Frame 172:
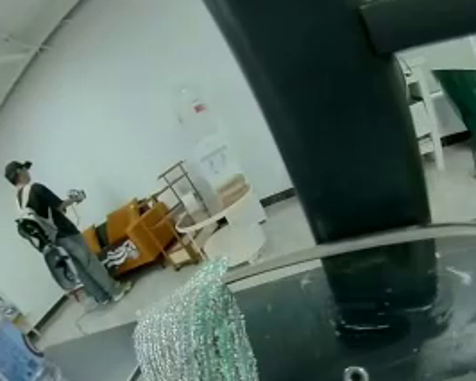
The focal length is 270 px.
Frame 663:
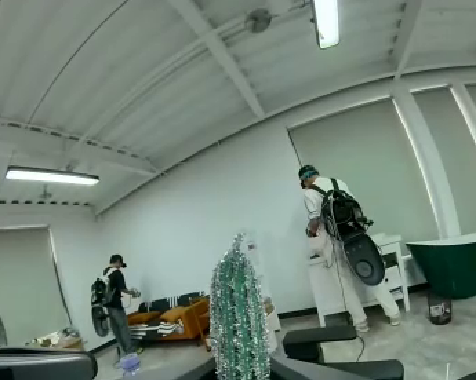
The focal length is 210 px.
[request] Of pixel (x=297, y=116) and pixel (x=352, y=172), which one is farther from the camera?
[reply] pixel (x=297, y=116)
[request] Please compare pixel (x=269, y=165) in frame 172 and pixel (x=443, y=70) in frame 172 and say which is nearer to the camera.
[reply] pixel (x=443, y=70) in frame 172
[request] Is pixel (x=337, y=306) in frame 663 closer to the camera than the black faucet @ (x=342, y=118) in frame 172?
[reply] no
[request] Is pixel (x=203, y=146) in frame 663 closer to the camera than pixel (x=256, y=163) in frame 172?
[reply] no
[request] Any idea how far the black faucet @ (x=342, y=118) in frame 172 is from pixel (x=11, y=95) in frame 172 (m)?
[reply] 4.10 m
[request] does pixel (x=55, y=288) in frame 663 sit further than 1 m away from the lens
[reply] yes
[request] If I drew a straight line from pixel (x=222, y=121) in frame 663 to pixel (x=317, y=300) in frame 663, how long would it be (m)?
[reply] 2.64 m
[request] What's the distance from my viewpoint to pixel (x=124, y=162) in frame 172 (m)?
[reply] 2.87 m
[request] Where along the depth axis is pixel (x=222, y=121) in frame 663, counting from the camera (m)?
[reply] 3.05 m
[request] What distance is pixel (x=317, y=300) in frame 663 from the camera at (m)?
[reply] 1.88 m
